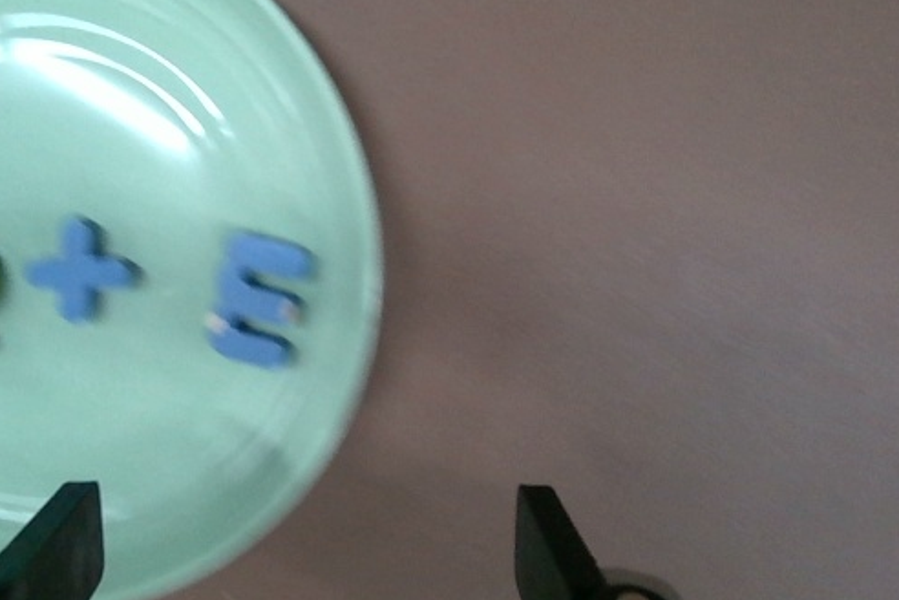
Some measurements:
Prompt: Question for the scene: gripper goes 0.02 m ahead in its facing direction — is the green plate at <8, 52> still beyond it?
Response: Yes.

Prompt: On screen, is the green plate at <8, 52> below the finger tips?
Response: No.

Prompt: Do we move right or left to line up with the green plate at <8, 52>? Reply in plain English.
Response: To line up with the green plate at <8, 52>, the gripper must shift left.

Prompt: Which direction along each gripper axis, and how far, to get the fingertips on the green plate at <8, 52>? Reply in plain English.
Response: The TCP reaches the green plate at <8, 52> after a tool-frame translation of 0.087 m to the left, 0.116 m up and 0.044 m forward.

